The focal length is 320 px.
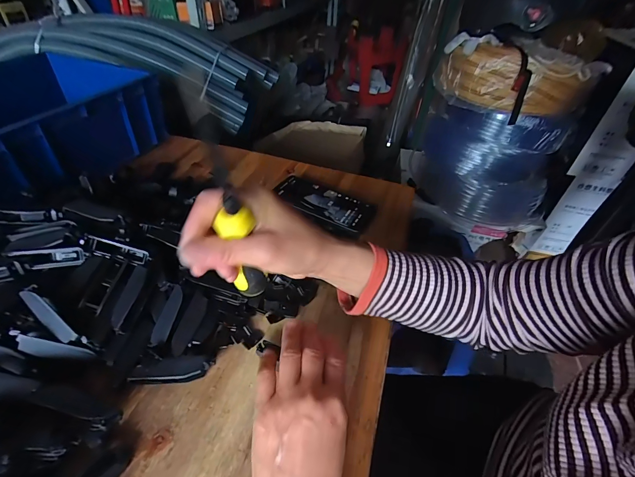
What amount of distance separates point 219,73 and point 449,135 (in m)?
0.656

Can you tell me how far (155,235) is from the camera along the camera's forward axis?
0.377 meters

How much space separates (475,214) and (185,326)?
0.840 meters

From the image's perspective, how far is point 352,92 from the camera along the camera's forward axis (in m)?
2.413

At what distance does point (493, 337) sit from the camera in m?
0.319

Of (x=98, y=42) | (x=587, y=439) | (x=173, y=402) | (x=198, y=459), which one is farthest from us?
(x=98, y=42)

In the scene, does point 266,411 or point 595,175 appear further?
point 595,175

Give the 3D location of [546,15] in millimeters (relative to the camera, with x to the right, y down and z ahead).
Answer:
(483, -471, 667)

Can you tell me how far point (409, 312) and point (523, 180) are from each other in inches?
30.56

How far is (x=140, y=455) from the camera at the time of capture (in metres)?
0.257

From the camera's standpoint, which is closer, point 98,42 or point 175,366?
point 175,366

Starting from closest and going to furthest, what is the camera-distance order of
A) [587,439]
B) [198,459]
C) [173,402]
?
[587,439] → [198,459] → [173,402]

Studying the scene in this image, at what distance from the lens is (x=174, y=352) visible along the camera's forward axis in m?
0.304

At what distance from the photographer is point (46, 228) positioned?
34.7 centimetres

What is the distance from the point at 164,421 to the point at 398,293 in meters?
0.238

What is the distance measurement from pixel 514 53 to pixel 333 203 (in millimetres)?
569

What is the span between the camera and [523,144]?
81.5cm

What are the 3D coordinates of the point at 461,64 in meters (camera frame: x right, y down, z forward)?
(0.349, -0.421, 0.763)

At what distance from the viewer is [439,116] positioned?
3.057 ft

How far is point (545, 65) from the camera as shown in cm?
68.7

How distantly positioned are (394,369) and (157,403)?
74.4 centimetres

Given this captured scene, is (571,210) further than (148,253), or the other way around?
(571,210)

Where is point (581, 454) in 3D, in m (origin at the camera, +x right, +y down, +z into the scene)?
(0.162, 0.133, 0.194)
